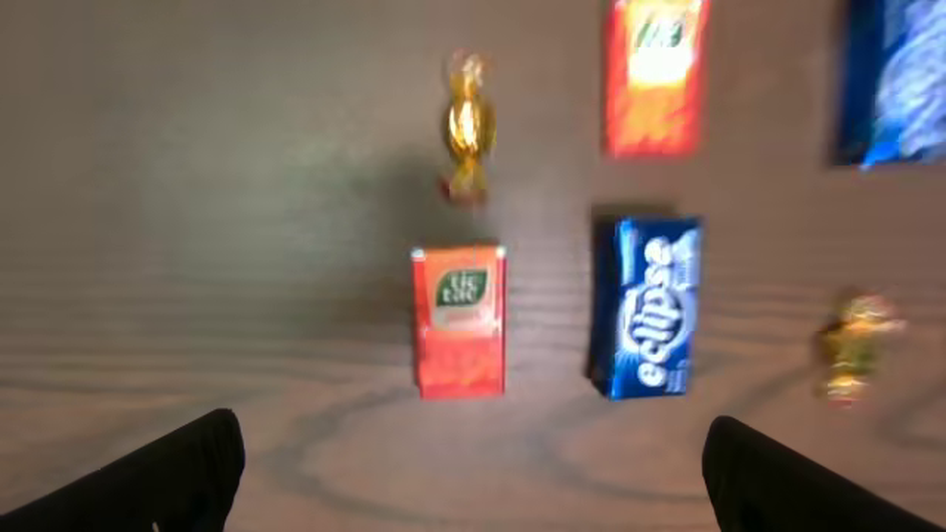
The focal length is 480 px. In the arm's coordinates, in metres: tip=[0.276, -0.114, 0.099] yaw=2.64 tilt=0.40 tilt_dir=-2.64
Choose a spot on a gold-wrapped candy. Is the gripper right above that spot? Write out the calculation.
Gold-wrapped candy: pixel (470, 118)
Where the gripper would land: (424, 326)
Error right in the picture ≈ 0.018 m
Error up in the picture ≈ 0.082 m
Picture right, in the arm's axes = (cos(yaw), sin(yaw)) = (cos(2.64), sin(2.64)) = (-0.877, 0.481)
Picture up, in the arm's axes = (-sin(yaw), cos(yaw)) = (-0.481, -0.877)
Move = error right * picture right + error up * picture up = 0.018 * (-0.877, 0.481) + 0.082 * (-0.481, -0.877) = (-0.055, -0.063) m
New position = tip + move = (0.276, -0.114) + (-0.055, -0.063) = (0.221, -0.177) m
Length of the move = sqrt((-0.055)^2 + (-0.063)^2) = 0.084 m
Lined up (within 0.02 m)? 0.084 >= 0.02, so no
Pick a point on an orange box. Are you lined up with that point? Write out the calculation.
Orange box: pixel (461, 272)
Where the gripper would land: (424, 326)
Error right in the picture ≈ 0.014 m
Error up in the picture ≈ 0.022 m
Picture right, in the arm's axes = (cos(yaw), sin(yaw)) = (cos(2.64), sin(2.64)) = (-0.877, 0.481)
Picture up, in the arm's axes = (-sin(yaw), cos(yaw)) = (-0.481, -0.877)
Move = error right * picture right + error up * picture up = 0.014 * (-0.877, 0.481) + 0.022 * (-0.481, -0.877) = (-0.023, -0.013) m
New position = tip + move = (0.276, -0.114) + (-0.023, -0.013) = (0.253, -0.127) m
Length of the move = sqrt((-0.023)^2 + (-0.013)^2) = 0.026 m
Lined up (within 0.02 m)? 0.026 >= 0.02, so no
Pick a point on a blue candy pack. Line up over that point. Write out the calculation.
Blue candy pack: pixel (645, 246)
Where the gripper would land: (424, 326)
Error right in the picture ≈ 0.085 m
Error up in the picture ≈ 0.033 m
Picture right, in the arm's axes = (cos(yaw), sin(yaw)) = (cos(2.64), sin(2.64)) = (-0.877, 0.481)
Picture up, in the arm's axes = (-sin(yaw), cos(yaw)) = (-0.481, -0.877)
Move = error right * picture right + error up * picture up = 0.085 * (-0.877, 0.481) + 0.033 * (-0.481, -0.877) = (-0.090, 0.012) m
New position = tip + move = (0.276, -0.114) + (-0.090, 0.012) = (0.186, -0.102) m
Length of the move = sqrt((-0.090)^2 + 0.012^2) = 0.091 m
Lined up before moving (within 0.02 m)? 0.091 >= 0.02, so no
